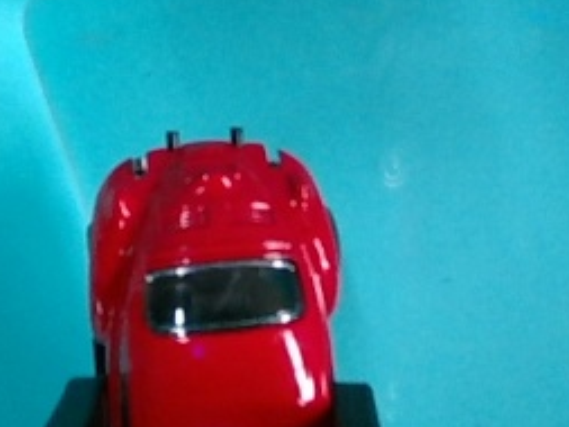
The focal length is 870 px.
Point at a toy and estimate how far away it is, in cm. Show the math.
Position in the image: (217, 416)
Edges: (105, 396), (333, 391)
Apparent size = sqrt((333 - 105)^2 + (396 - 391)^2) = 228 px
Physical size: about 3.9 cm
Distance from the camera = focal length * physical size / apparent size = 870 * 3.9 / 228 = 14.9 cm
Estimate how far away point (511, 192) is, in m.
0.20
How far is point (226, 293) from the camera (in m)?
0.14
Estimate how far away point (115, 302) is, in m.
0.15
